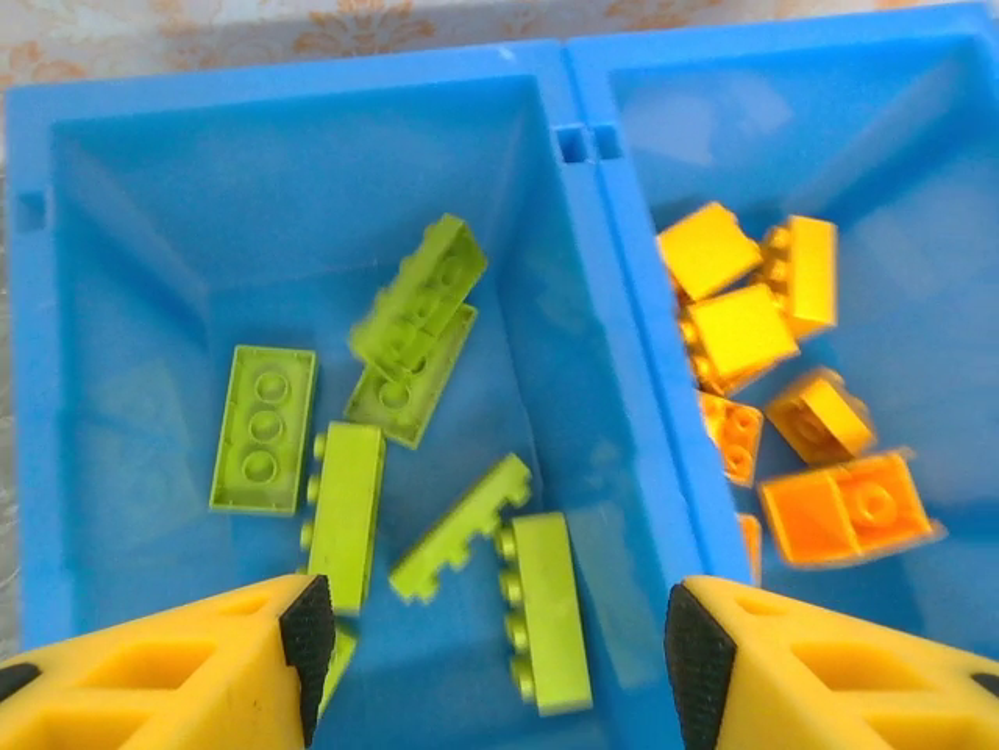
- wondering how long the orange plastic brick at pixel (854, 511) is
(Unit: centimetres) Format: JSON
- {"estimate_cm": 5.4}
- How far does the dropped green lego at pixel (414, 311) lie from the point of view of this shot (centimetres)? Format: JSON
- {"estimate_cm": 23.8}
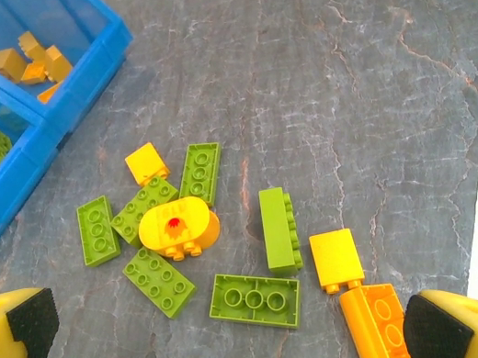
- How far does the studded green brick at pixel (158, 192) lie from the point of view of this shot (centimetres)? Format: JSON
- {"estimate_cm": 33.5}
